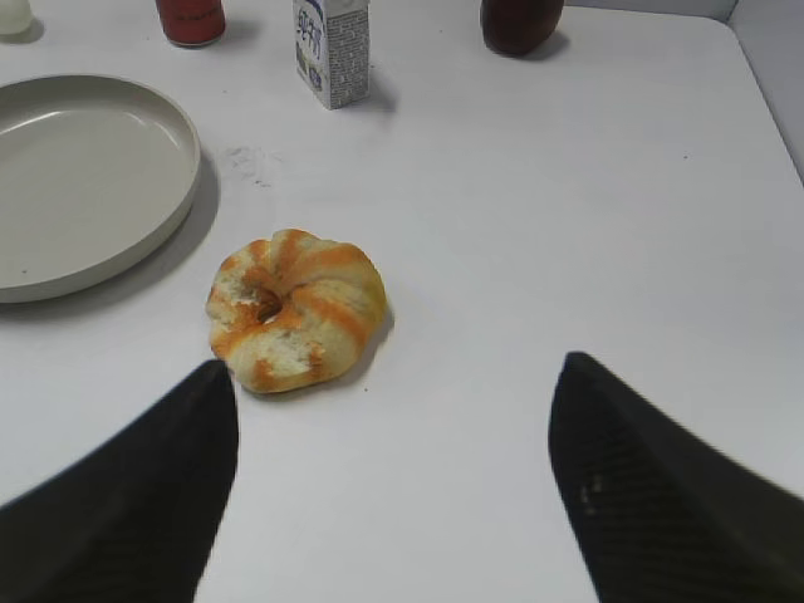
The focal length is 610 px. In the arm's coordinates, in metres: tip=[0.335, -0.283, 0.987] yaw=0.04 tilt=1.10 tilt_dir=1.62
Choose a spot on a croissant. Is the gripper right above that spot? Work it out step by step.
Croissant: at (298, 310)
Going straight down, the gripper lands: below the picture
Error right in the picture ≈ -0.054 m
Error up in the picture ≈ 0.140 m
Picture right, in the arm's axes = (cos(yaw), sin(yaw)) = (cos(0.04), sin(0.04)) = (0.999, 0.040)
Picture up, in the arm's axes = (-sin(yaw), cos(yaw)) = (-0.040, 0.999)
Move = error right · picture right + error up · picture up = -0.054 · (0.999, 0.040) + 0.140 · (-0.040, 0.999) = (-0.060, 0.138) m
Target = tip + move = (0.335, -0.283) + (-0.060, 0.138) = (0.275, -0.145) m
Length of the move = √((-0.060)² + 0.138²) = 0.150 m
Lined up (within 0.02 m)? 0.150 ≥ 0.02, so no
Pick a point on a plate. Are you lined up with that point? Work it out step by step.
Plate: at (165, 126)
Going straight down, the gripper lands: below the picture
Error right in the picture ≈ -0.174 m
Error up in the picture ≈ 0.330 m
Picture right, in the arm's axes = (cos(yaw), sin(yaw)) = (cos(0.04), sin(0.04)) = (0.999, 0.040)
Picture up, in the arm's axes = (-sin(yaw), cos(yaw)) = (-0.040, 0.999)
Move = error right · picture right + error up · picture up = -0.174 · (0.999, 0.040) + 0.330 · (-0.040, 0.999) = (-0.187, 0.323) m
Target = tip + move = (0.335, -0.283) + (-0.187, 0.323) = (0.148, 0.040) m
Length of the move = √((-0.187)² + 0.323²) = 0.373 m
Lined up (within 0.02 m)? 0.373 ≥ 0.02, so no
